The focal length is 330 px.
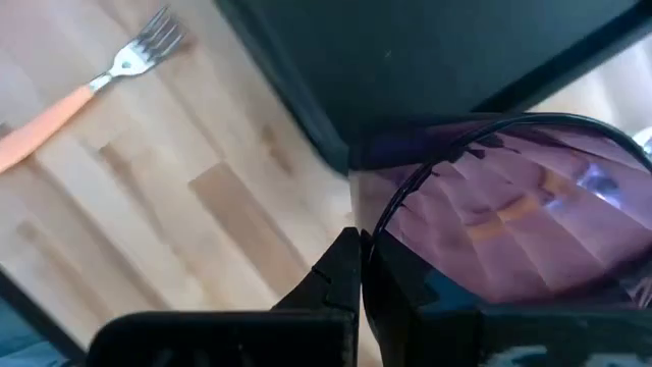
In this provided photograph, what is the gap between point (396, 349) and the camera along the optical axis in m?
0.070

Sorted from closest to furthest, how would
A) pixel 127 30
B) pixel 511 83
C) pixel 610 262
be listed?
pixel 610 262
pixel 127 30
pixel 511 83

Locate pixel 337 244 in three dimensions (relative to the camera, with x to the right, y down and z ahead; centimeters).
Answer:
(0.1, 1.6, 8.9)

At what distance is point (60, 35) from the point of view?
25.4cm

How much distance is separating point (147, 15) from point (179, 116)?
80 mm

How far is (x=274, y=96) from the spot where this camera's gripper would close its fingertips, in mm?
200

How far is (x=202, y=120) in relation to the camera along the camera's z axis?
0.910ft

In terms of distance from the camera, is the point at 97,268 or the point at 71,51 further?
the point at 97,268

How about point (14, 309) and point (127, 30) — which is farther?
point (14, 309)

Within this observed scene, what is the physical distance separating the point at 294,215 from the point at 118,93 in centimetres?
17.8

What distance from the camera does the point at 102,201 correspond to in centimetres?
28.6

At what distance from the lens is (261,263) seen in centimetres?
31.1

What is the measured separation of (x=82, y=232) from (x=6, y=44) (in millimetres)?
158

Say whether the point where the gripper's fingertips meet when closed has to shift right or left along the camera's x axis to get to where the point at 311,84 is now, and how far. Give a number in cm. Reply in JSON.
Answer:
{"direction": "left", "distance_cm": 2.8}

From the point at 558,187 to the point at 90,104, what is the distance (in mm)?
322

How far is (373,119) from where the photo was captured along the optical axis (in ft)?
0.937

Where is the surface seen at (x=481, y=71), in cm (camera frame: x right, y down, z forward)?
(12.8, -9.6, 28.3)

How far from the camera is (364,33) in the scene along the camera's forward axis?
0.268 m

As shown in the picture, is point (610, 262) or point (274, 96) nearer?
point (610, 262)

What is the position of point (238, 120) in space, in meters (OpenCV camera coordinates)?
(-0.079, -0.053, 0.280)

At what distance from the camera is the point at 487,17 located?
0.894ft

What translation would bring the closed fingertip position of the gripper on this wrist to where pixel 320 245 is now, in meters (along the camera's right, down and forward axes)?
(-0.022, 0.039, 0.202)

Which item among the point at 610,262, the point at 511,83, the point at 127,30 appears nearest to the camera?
the point at 610,262

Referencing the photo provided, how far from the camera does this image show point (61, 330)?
12.28 inches

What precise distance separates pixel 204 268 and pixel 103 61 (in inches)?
7.62

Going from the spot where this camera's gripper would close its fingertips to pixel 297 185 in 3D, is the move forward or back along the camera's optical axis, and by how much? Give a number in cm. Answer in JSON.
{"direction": "forward", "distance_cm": 18.7}
